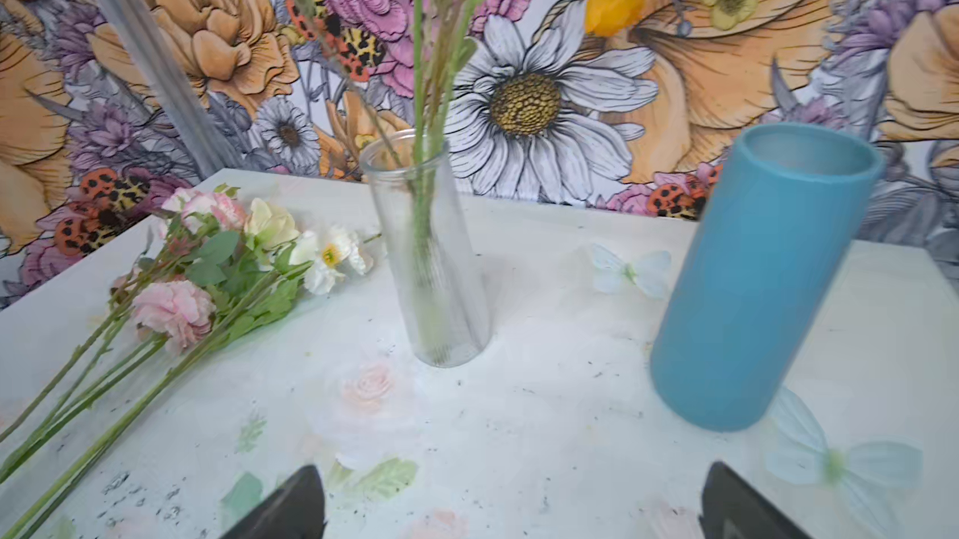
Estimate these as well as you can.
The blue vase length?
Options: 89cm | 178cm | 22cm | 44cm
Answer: 22cm
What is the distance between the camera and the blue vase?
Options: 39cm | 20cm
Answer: 20cm
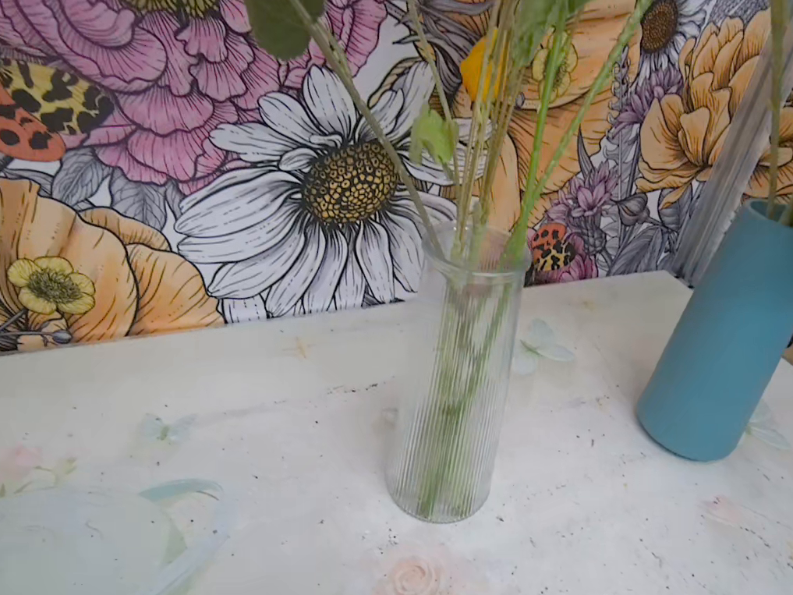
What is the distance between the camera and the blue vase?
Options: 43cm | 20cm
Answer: 43cm
